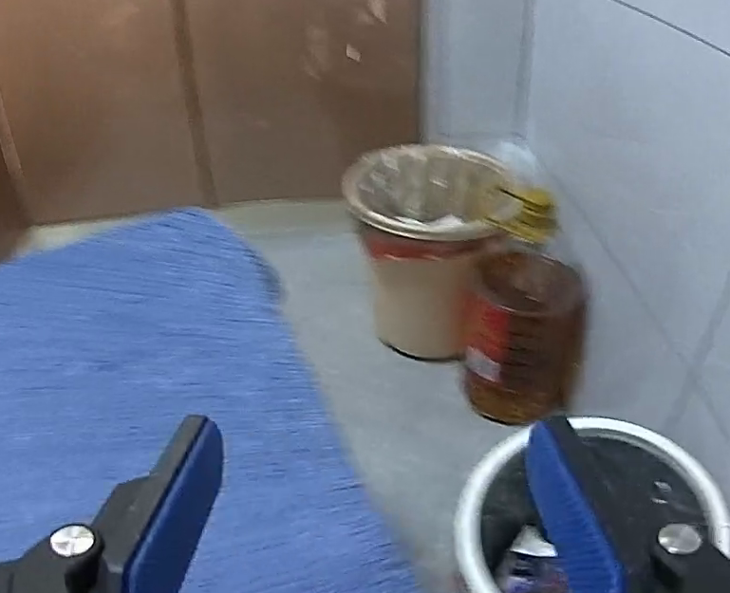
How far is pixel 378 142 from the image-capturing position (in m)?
1.164

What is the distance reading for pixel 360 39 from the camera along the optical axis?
3.346 feet

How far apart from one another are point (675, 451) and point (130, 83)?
108.5 centimetres

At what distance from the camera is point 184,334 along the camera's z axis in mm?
342

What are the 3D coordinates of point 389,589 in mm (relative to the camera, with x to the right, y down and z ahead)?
(10, 120, 217)

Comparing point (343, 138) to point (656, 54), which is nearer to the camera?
point (656, 54)

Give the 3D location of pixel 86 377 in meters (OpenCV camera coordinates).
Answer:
(-0.165, 0.049, 0.316)

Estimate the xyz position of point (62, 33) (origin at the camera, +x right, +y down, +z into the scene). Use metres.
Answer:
(-0.590, -0.502, 0.933)

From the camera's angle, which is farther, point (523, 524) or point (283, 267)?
point (283, 267)

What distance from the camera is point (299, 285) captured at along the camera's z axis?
1147 millimetres

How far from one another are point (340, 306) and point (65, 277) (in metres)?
0.725

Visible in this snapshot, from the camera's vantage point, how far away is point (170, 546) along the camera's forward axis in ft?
0.273

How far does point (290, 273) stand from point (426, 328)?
378mm

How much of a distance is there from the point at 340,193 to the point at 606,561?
1.189 m

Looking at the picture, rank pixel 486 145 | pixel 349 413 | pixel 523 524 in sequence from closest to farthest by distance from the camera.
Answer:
pixel 523 524, pixel 349 413, pixel 486 145

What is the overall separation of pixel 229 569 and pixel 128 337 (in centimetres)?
17.2

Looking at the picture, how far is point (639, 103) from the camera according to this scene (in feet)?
1.849

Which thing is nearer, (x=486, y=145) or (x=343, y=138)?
(x=486, y=145)

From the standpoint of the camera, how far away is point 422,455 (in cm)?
82.2

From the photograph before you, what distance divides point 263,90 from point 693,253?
2.778ft

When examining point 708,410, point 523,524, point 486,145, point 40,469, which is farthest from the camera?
point 486,145

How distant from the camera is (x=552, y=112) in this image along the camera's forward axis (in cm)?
82.1

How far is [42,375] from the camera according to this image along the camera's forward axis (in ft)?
1.035
